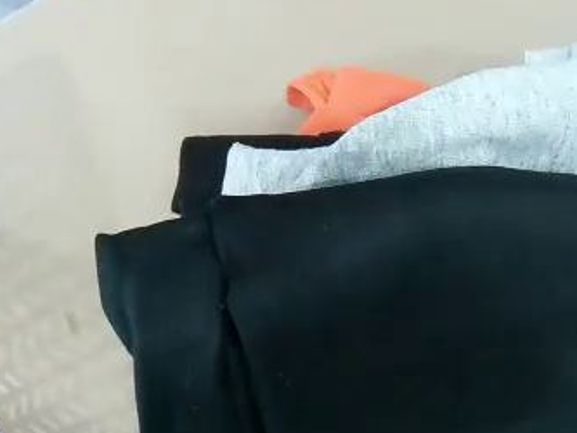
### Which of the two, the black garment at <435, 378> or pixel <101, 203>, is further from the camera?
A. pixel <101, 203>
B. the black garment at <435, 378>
A.

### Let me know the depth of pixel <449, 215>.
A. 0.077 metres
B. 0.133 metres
B.

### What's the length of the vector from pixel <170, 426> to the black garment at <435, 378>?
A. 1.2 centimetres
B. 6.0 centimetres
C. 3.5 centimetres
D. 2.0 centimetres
B.

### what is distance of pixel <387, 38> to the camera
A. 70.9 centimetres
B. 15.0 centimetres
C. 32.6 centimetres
C.

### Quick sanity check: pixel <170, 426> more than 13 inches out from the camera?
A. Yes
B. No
B.

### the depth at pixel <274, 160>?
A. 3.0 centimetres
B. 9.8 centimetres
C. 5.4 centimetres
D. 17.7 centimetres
D.

